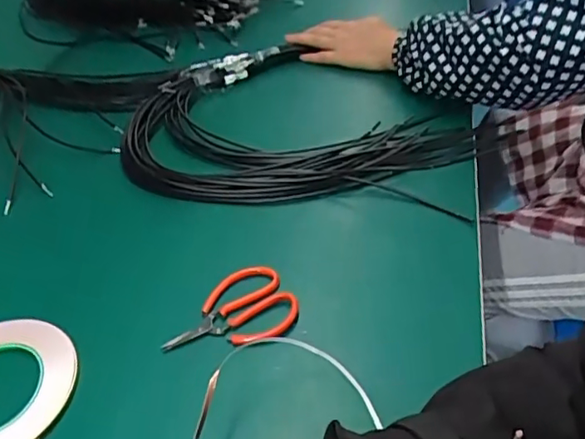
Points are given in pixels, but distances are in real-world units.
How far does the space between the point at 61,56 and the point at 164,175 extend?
0.475 meters

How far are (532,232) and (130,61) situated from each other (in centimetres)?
64.4

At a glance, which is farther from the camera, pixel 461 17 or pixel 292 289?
pixel 461 17

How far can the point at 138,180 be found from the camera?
0.640 metres

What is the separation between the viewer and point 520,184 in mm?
1076

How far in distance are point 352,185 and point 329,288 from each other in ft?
0.424

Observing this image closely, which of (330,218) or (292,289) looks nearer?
(292,289)

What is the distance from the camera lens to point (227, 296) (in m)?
0.491

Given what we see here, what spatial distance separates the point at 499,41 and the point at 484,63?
27 millimetres

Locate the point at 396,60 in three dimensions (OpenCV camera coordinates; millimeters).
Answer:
(129, -197, 696)

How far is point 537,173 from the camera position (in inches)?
40.86

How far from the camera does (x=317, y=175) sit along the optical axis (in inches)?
23.41

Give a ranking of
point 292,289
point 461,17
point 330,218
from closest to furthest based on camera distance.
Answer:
1. point 292,289
2. point 330,218
3. point 461,17

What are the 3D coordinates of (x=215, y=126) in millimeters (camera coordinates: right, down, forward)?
(-111, -134, 812)

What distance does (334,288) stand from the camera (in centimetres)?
51.0

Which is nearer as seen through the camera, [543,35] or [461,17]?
[543,35]

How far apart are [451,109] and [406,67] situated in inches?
3.32

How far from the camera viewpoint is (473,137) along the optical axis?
0.625 meters

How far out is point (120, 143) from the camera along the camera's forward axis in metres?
0.675

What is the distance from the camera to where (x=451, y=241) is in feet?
1.727

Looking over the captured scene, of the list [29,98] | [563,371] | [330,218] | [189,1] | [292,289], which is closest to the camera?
[563,371]

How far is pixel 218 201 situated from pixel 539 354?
0.348 m

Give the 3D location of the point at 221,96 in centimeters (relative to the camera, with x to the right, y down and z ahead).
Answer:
(-9.8, -17.0, 77.3)
